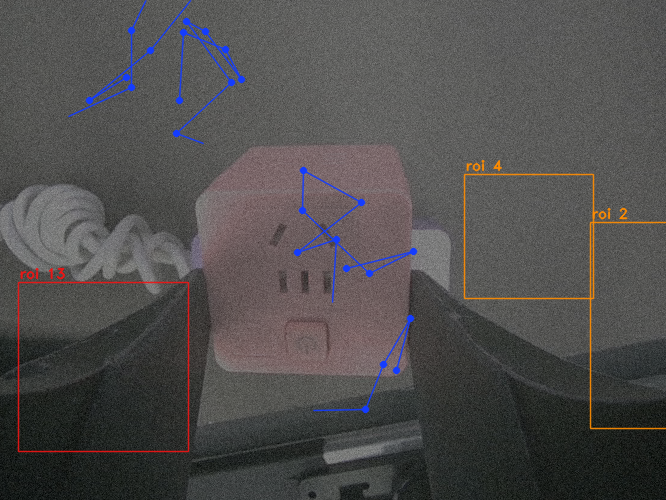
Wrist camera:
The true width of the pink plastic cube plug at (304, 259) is 0.057 m.
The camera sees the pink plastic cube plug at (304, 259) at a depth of 0.130 m.
